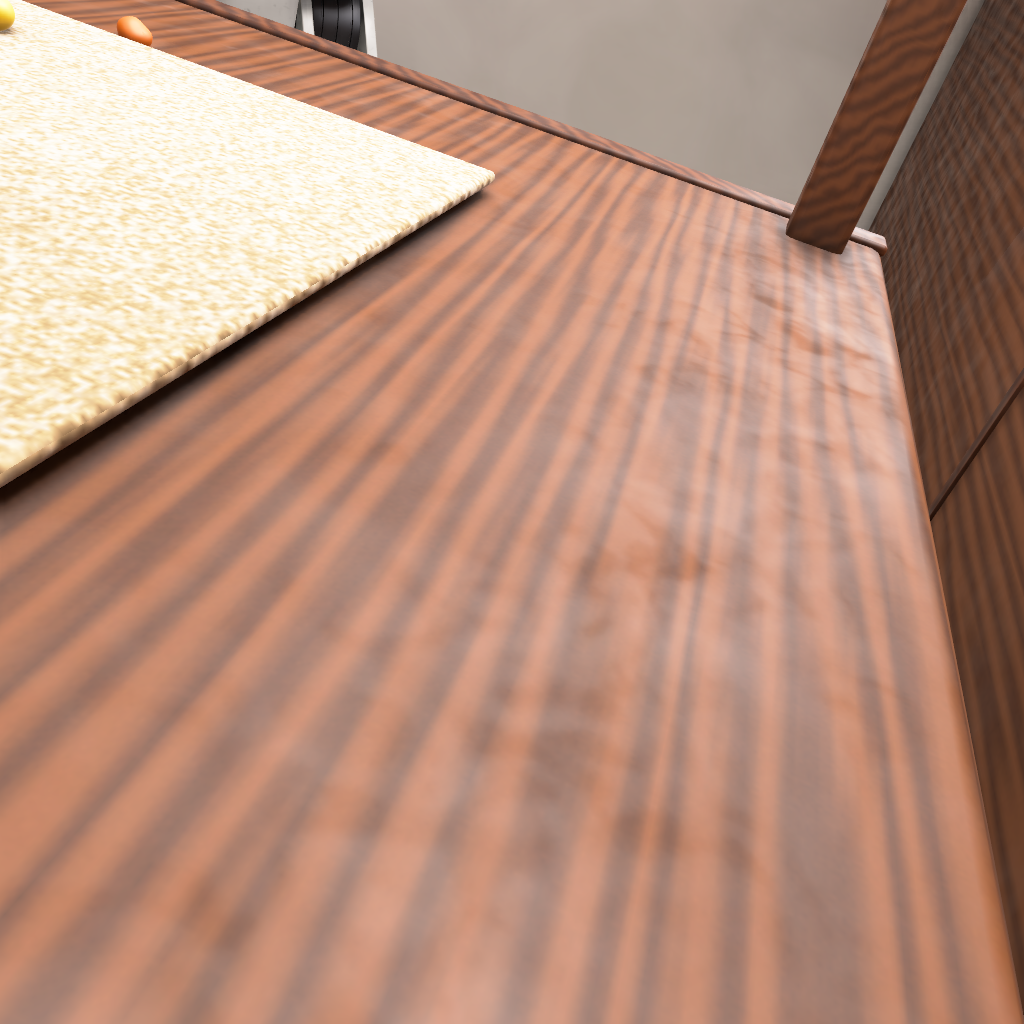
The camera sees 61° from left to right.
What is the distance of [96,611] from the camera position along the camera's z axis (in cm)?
20.5

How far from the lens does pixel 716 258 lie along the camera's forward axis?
56.0 centimetres

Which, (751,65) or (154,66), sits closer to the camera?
(154,66)

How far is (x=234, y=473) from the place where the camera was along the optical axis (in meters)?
0.259

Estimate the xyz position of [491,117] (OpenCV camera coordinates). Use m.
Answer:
(-0.017, -0.325, 0.712)

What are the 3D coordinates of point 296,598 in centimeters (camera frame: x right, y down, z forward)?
(-5.6, 2.3, 22.5)

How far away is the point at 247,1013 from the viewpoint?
146 millimetres

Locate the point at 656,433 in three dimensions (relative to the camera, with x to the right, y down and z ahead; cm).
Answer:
(5.8, -3.2, 34.8)

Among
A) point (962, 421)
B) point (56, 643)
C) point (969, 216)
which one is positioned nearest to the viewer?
point (56, 643)

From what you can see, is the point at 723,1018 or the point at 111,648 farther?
the point at 111,648

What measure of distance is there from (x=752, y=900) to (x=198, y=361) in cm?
22.7

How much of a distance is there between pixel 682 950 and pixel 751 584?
0.133 metres

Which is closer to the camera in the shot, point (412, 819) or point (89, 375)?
point (412, 819)

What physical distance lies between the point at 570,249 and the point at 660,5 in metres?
1.700

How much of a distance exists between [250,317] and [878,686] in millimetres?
243

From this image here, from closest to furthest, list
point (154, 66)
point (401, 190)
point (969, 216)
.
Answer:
point (401, 190), point (154, 66), point (969, 216)

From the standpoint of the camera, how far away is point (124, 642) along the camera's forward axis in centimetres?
20.0

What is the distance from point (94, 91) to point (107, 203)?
157mm

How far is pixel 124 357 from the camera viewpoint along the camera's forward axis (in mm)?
268

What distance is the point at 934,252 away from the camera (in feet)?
4.286

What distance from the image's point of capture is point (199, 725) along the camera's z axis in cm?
18.7

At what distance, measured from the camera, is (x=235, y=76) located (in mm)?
610

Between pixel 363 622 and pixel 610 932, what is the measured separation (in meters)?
0.095
